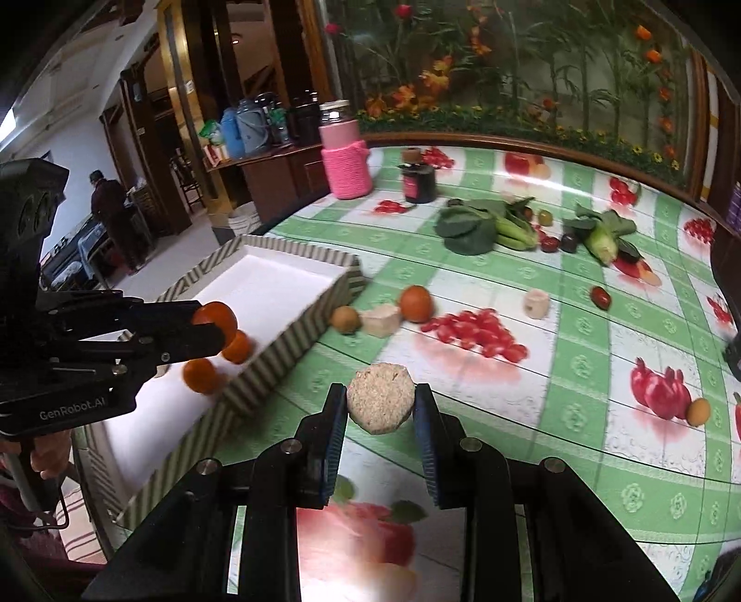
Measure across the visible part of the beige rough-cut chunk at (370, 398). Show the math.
Physical size ≈ 2.7 cm
Edge pixels: (347, 398), (414, 398)
Size in pixels = 414 - 347 = 67 px
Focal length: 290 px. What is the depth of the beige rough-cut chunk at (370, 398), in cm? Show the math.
Depth = focal length × physical size / size in pixels = 290 × 2.7 / 67 = 11.7 cm
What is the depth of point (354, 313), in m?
0.243
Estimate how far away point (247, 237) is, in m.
0.362
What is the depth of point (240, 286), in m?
0.330
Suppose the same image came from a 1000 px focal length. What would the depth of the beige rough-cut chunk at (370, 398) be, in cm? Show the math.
Depth = focal length × physical size / size in pixels = 1000 × 2.7 / 67 = 40.3 cm
